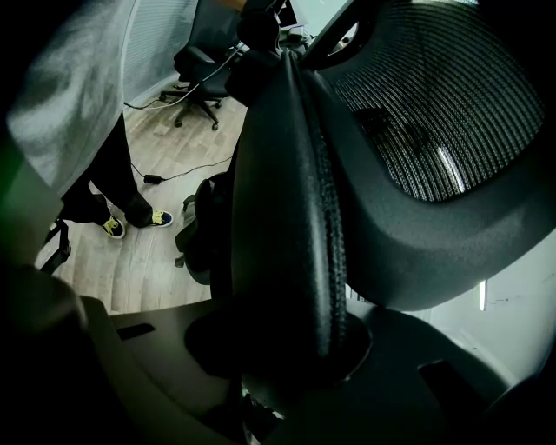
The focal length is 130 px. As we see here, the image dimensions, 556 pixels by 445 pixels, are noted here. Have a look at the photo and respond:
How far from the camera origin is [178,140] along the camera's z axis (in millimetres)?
828

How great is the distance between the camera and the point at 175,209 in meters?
0.779

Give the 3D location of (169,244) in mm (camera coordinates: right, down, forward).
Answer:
(-720, 146, 717)

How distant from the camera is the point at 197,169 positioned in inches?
36.99

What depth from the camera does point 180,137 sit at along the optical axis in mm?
839

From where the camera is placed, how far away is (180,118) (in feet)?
2.714

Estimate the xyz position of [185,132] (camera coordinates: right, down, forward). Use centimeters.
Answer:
(-81.7, -78.8, 87.2)

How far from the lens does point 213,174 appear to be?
103.9 centimetres

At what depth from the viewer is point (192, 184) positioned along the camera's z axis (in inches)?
35.26

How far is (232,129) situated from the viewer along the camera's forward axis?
49.80 inches

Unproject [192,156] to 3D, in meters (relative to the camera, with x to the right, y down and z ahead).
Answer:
(-0.723, -0.557, 0.914)

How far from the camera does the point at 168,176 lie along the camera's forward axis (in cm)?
76.2
